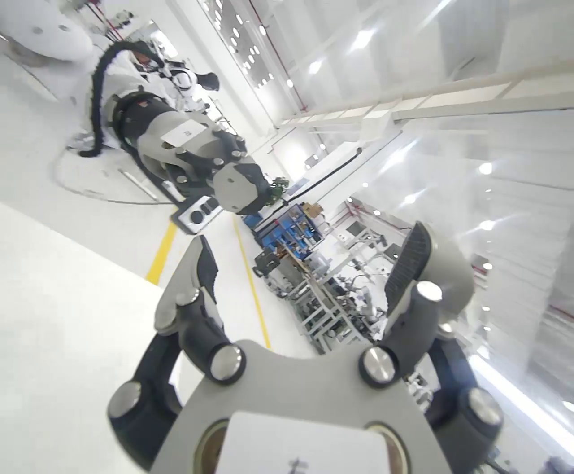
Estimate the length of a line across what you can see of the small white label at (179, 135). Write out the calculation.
Real size ≈ 3.7 cm
Edges: (168, 143), (198, 123)
Apparent size = √((198 - 168)² + (143 - 123)²) = 36 px
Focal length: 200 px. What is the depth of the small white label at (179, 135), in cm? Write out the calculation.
Distance from the camera = focal length · real size / apparent size = 200 · 3.7 / 36 = 20.6 cm
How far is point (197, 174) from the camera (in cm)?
19.0
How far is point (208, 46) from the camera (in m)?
8.056
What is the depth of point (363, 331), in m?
3.761
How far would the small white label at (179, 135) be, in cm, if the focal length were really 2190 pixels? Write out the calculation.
Distance from the camera = focal length · real size / apparent size = 2190 · 3.7 / 36 = 225.1 cm
